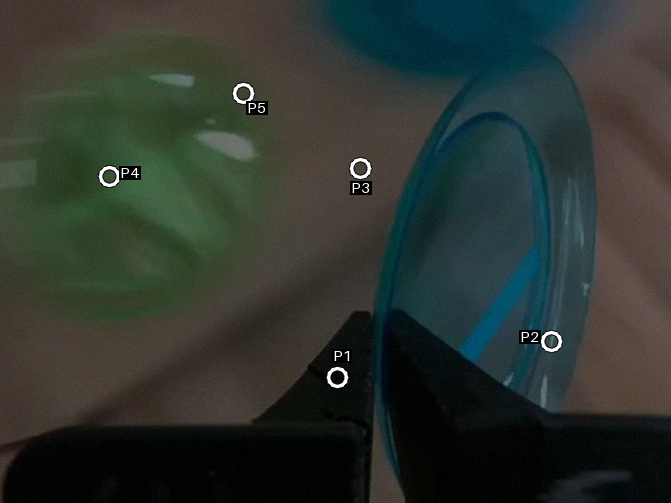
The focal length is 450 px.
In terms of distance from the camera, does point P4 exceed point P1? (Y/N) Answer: Y.
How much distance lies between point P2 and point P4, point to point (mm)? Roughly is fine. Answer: Around 250 millimeters.
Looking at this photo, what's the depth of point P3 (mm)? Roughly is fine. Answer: Around 230 millimeters.
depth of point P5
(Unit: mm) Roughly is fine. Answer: Around 248 millimeters.
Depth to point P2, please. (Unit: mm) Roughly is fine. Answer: Around 232 millimeters.
